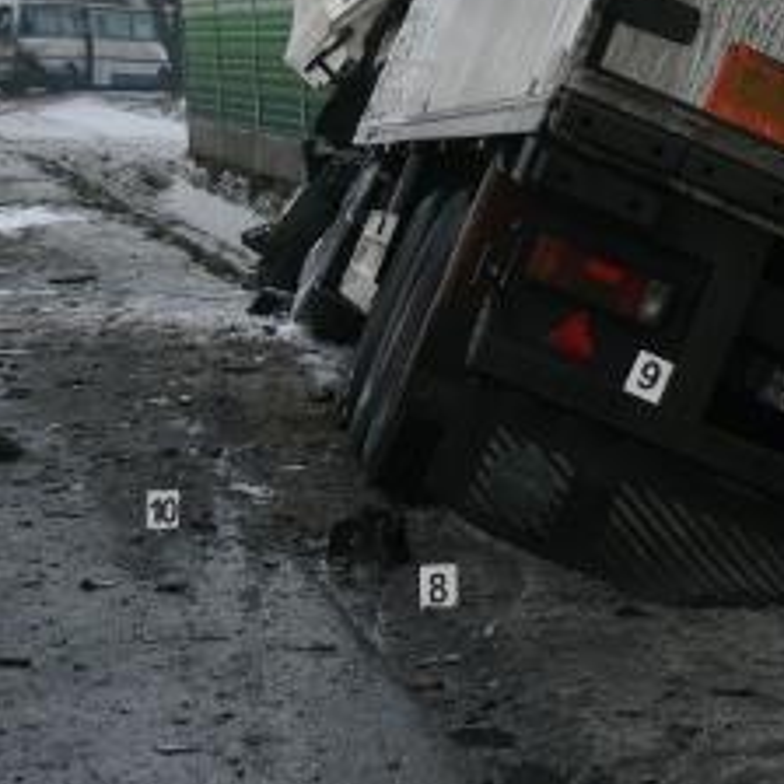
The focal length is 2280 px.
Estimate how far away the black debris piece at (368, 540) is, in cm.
653.5
